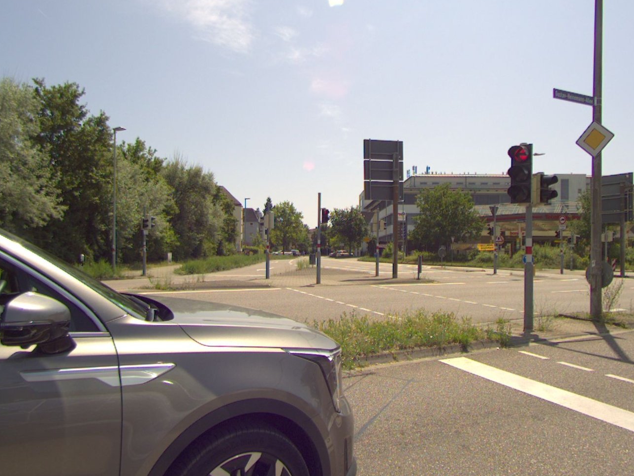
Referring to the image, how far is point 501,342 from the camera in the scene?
7.88 meters

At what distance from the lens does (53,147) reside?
26.0 meters

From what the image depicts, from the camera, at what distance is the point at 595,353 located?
7415 millimetres

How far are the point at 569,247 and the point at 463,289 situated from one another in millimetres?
42357

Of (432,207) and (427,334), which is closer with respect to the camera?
(427,334)

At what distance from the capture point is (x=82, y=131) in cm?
2488

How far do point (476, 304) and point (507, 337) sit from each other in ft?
15.1

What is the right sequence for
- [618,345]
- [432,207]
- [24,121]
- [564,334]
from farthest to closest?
[432,207], [24,121], [564,334], [618,345]

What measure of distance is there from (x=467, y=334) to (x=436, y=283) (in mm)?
11694

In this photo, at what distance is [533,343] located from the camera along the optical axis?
7.93 metres

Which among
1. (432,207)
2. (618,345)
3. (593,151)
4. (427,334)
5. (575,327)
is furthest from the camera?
(432,207)

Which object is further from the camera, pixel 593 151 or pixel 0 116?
pixel 0 116

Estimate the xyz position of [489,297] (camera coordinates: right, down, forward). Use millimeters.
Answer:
(5056, 1692, 14640)

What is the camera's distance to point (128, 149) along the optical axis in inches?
1383

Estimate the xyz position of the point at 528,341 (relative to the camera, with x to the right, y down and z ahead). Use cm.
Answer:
(343, 161, 809)

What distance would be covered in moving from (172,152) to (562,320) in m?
39.8

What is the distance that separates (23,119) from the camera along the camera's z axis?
2257 centimetres

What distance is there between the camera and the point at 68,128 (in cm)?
2535

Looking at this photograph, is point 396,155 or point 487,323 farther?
point 396,155

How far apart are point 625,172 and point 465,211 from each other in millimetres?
23416

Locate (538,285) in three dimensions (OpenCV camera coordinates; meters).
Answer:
(8.87, 1.81, 20.03)

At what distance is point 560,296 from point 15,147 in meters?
23.1

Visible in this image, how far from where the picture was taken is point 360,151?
24.6 metres
